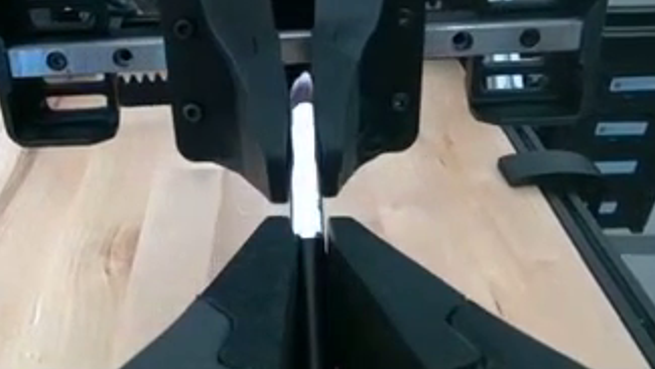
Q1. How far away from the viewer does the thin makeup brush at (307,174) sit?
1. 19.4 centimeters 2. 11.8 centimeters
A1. 2. 11.8 centimeters

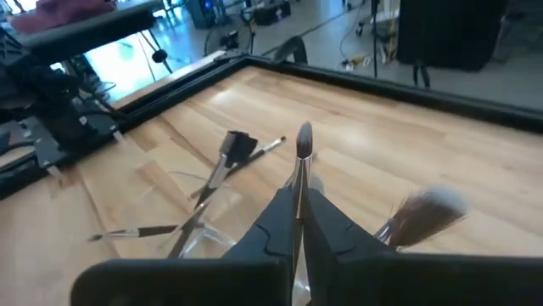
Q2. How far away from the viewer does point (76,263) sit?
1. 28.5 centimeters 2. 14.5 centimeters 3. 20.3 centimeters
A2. 1. 28.5 centimeters

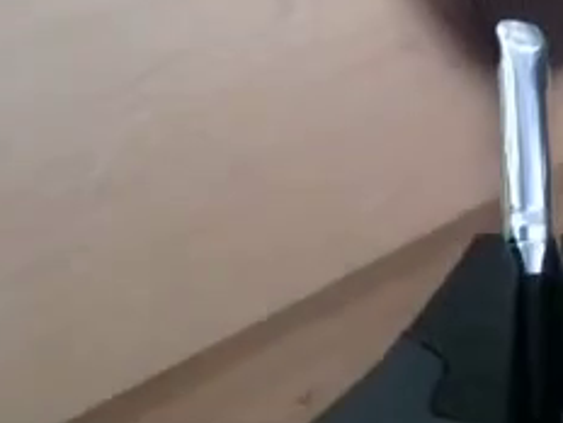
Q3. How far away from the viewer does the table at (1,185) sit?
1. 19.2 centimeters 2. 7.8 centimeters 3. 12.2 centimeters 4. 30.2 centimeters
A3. 3. 12.2 centimeters

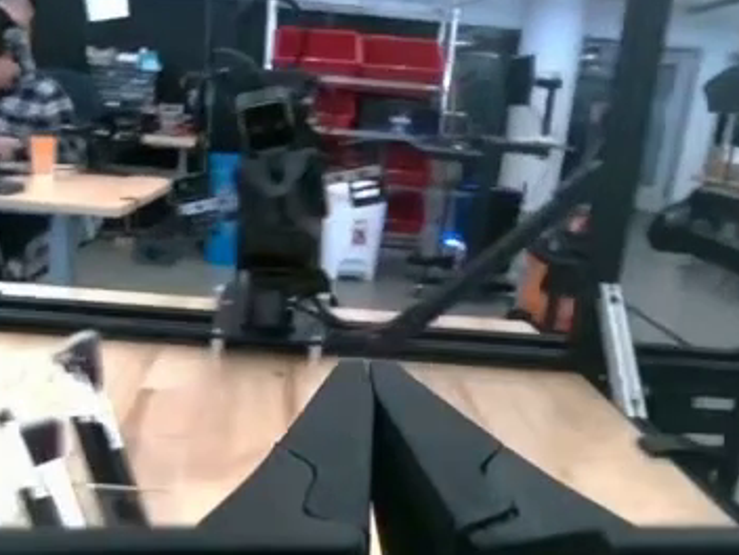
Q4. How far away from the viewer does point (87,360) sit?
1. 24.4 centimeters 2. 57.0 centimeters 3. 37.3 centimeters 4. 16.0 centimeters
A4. 3. 37.3 centimeters

